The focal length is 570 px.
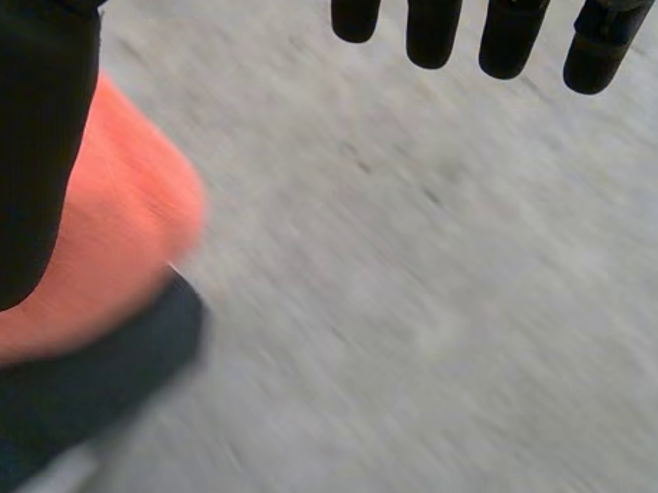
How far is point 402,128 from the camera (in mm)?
555

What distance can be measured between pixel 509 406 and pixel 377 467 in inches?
6.09

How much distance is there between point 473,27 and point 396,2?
0.255 feet

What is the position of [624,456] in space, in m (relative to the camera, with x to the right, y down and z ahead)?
(0.319, 0.227, 0.598)

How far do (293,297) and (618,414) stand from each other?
1.208 ft

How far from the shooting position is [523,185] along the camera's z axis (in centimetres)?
56.3

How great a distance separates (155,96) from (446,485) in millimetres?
501

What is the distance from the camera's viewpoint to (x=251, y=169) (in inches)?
21.95

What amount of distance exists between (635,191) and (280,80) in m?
0.369

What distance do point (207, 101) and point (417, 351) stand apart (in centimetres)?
32.7

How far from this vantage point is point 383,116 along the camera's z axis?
553 mm

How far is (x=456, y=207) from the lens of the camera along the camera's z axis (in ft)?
1.852

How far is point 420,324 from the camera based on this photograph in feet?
1.898

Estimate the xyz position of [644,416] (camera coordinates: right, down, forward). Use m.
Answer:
(0.337, 0.181, 0.593)

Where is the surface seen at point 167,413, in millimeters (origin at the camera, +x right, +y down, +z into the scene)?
(-170, 176, 587)

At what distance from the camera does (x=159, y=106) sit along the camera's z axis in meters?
0.549

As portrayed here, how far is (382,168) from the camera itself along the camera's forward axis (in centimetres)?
55.9

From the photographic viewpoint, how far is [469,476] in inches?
23.59
